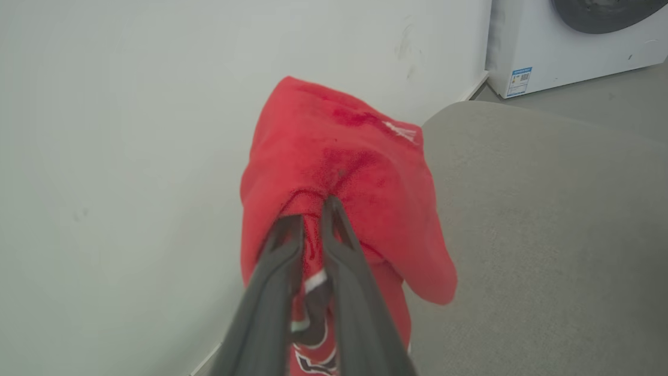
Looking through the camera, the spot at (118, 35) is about 32 cm away.
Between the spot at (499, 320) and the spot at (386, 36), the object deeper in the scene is the spot at (386, 36).
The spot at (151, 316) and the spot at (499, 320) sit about 56 cm from each other.
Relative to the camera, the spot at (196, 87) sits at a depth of 40 cm.
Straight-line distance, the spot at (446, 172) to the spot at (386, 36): 30 cm.
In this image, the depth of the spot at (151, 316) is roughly 51 cm.
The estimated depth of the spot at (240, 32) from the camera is 40 cm.
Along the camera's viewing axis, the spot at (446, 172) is 61 cm out.
